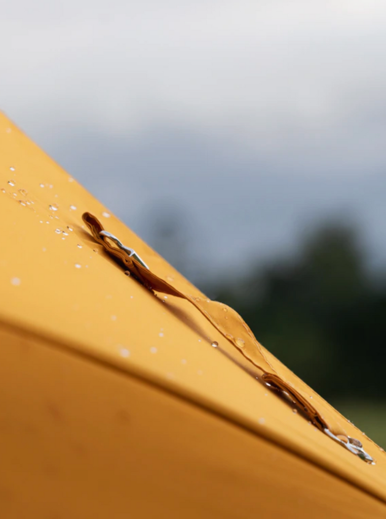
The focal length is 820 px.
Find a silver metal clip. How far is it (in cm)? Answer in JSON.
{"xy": [124, 248], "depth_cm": 39.7}
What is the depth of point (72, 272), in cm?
34.4
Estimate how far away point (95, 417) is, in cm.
31.5
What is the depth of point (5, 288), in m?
0.315
